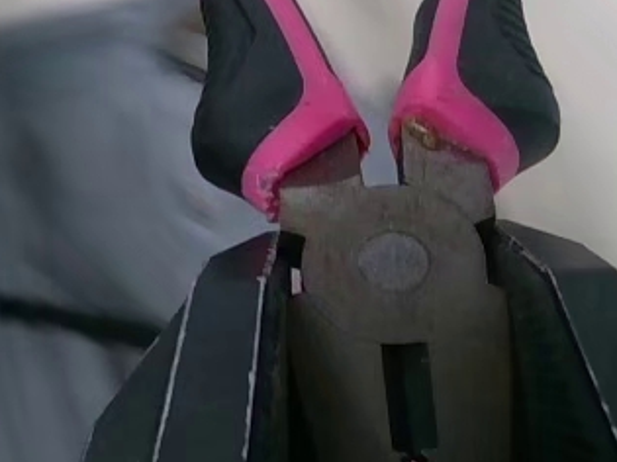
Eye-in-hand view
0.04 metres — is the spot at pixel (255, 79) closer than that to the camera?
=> no
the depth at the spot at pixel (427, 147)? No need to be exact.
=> 10 centimetres from the camera.
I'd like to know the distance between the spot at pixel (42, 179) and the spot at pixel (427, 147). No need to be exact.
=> roughly 18 centimetres
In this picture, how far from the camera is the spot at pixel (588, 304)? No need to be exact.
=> Approximately 7 centimetres.
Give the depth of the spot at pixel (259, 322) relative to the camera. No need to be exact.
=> Close to 7 centimetres.
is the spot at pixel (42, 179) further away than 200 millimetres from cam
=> yes
